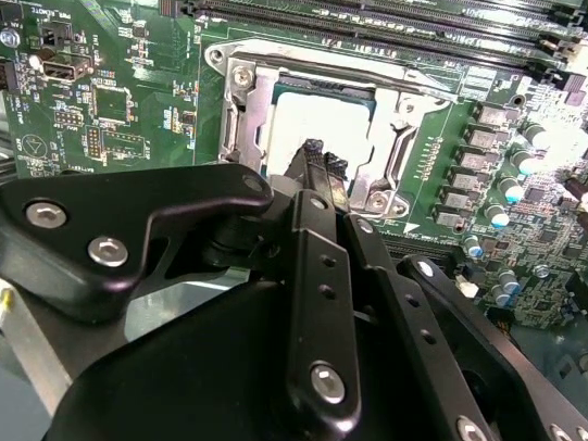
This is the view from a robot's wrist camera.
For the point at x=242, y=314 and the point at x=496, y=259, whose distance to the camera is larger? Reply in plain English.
The point at x=496, y=259 is deeper.
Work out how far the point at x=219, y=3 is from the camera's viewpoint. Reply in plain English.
Depth: 16.0 centimeters.
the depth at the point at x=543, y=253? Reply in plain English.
About 22.0 centimeters.
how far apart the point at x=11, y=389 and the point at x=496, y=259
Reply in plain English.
It comes to 22.8 centimeters.
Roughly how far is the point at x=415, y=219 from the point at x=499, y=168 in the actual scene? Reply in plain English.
About 4.4 centimeters, straight-line.
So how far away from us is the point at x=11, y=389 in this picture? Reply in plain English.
It's about 17.1 centimeters away.
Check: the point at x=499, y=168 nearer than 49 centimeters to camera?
yes
